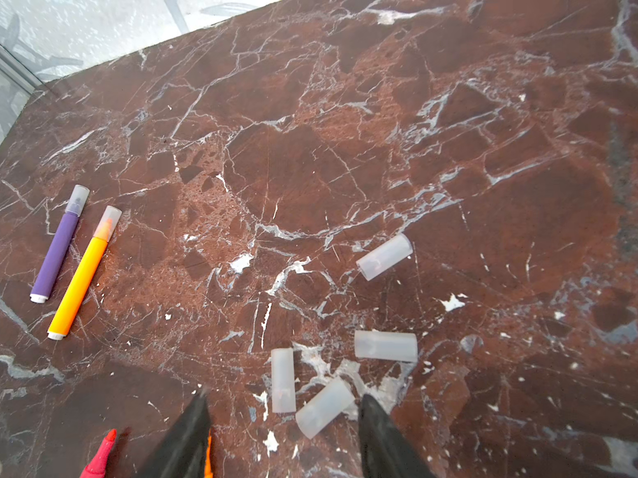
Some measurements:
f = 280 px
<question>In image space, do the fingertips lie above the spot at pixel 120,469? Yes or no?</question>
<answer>yes</answer>
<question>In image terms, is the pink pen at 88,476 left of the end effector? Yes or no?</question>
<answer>yes</answer>
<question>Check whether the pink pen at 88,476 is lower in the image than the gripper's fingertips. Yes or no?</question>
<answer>yes</answer>
